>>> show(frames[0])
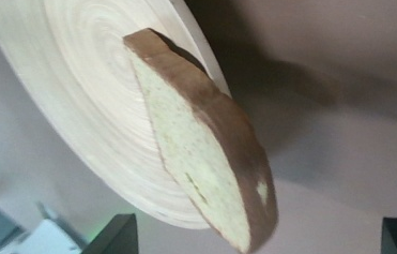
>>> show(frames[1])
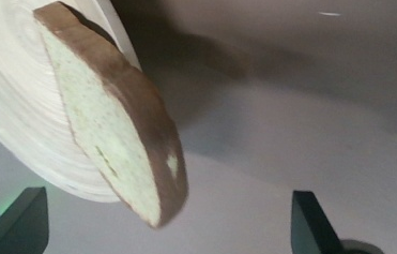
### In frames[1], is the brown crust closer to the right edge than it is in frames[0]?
No

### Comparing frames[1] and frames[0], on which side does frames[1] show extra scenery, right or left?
Right

